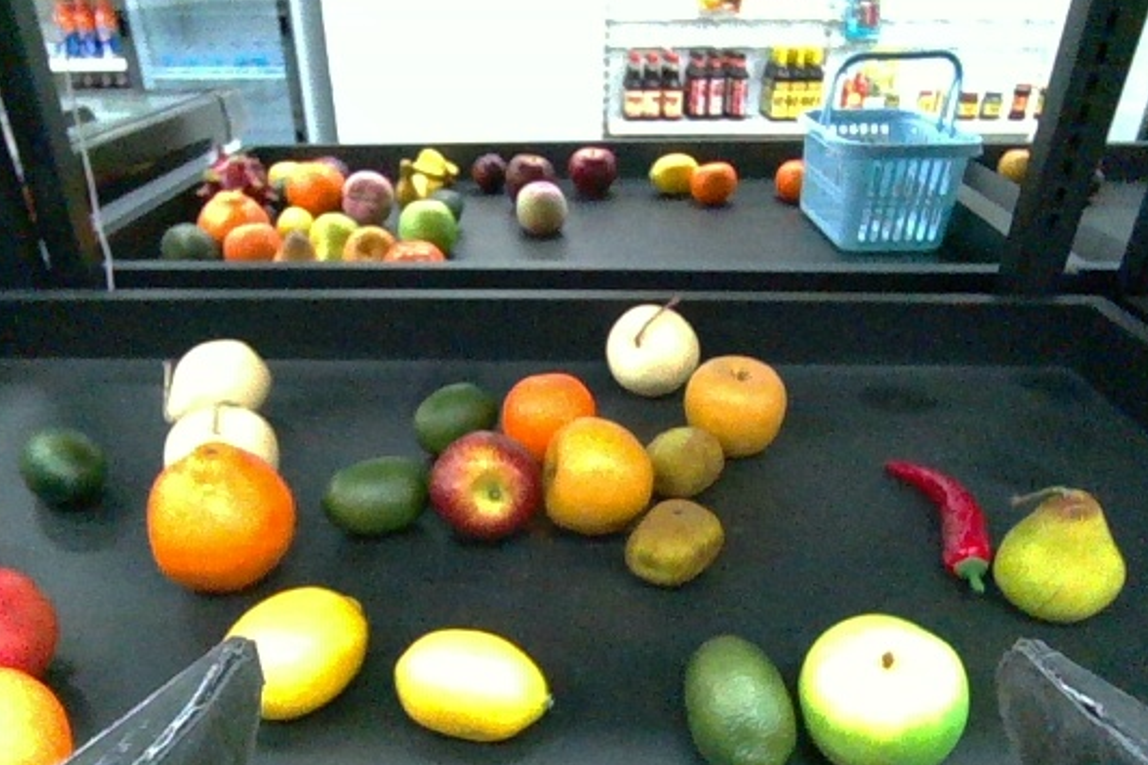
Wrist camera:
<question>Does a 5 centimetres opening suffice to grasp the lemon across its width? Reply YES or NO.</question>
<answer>NO.</answer>
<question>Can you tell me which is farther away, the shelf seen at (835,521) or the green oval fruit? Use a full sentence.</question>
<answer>Checking the shelf against the green oval fruit, the farther from the camera turns out to be the shelf.</answer>
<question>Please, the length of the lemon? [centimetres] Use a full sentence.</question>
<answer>The object referred to as the lemon is roughly 8.6 centimetres long.</answer>
